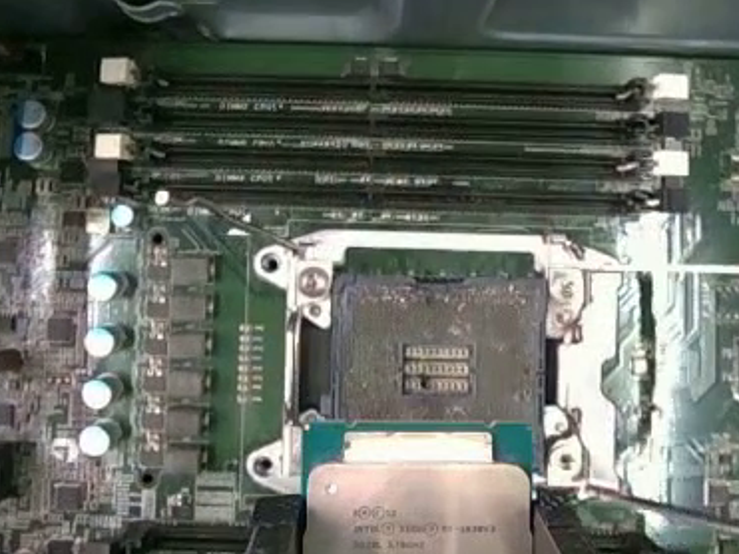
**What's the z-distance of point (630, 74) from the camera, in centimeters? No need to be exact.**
22

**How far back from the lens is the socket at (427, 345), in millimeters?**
220

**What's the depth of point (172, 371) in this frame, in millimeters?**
216

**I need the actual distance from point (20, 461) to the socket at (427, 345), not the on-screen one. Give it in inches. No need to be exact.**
5

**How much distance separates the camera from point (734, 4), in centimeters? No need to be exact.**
19

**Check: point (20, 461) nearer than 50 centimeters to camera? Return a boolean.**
True

